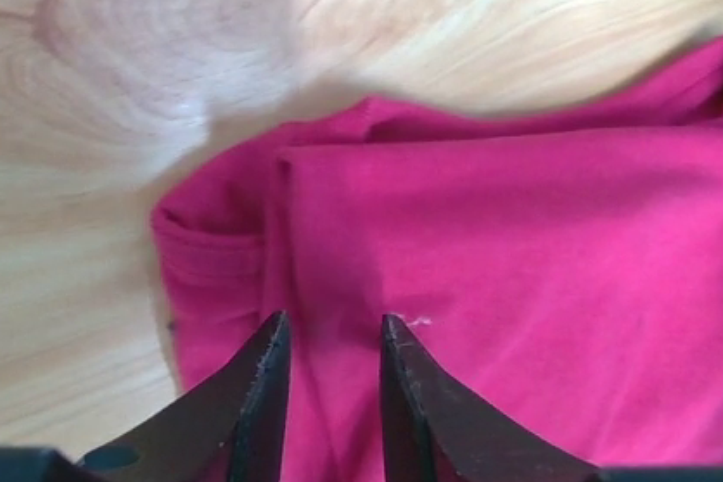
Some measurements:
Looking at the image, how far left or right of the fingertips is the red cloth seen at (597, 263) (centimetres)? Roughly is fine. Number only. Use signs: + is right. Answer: +7
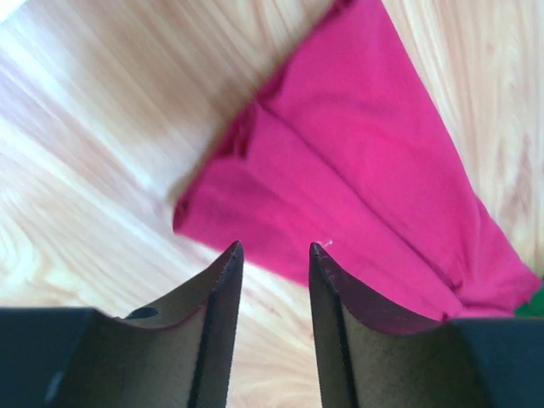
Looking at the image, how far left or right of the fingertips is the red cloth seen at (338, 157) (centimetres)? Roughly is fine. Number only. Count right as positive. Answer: +5
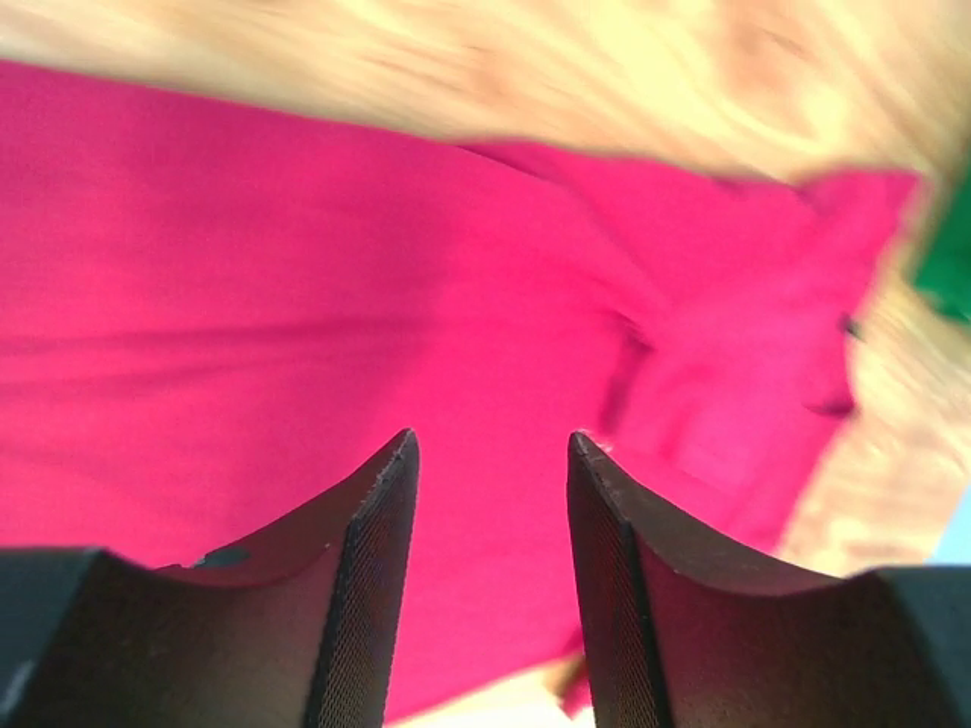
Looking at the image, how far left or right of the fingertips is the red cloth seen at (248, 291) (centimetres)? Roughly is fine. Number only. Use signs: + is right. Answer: -9
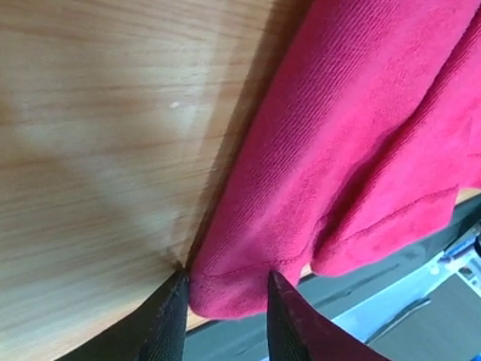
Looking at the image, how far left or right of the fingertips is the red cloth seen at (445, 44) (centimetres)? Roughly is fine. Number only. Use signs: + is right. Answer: +5
